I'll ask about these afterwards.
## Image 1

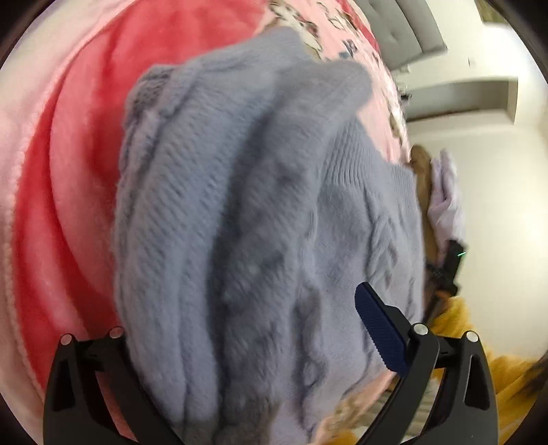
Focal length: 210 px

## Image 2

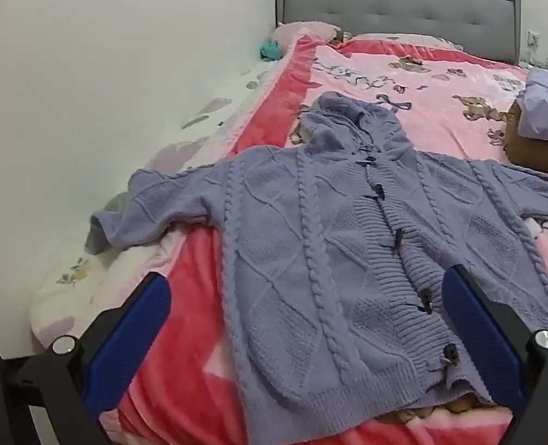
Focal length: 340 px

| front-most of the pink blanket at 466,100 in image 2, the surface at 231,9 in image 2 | The pink blanket at 466,100 in image 2 |
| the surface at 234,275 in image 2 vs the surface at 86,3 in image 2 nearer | The surface at 234,275 in image 2 |
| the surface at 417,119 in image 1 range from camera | 222.3cm |
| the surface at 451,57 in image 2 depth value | 131.4cm |
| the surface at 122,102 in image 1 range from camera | 7.5cm |
